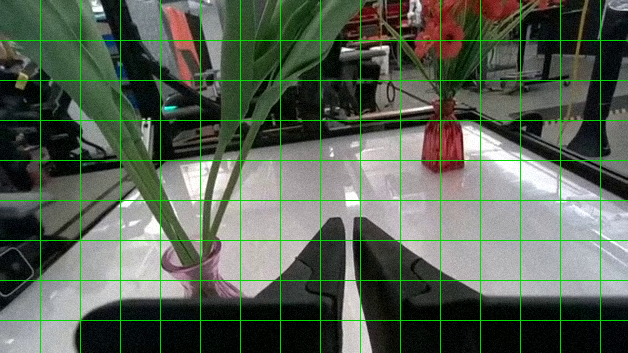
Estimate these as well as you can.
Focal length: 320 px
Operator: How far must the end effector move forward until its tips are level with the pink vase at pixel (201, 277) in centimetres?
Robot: About 3.9 centimetres, forward only.
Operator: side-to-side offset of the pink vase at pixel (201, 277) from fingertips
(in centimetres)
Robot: For the pink vase at pixel (201, 277): 7.1 centimetres left.
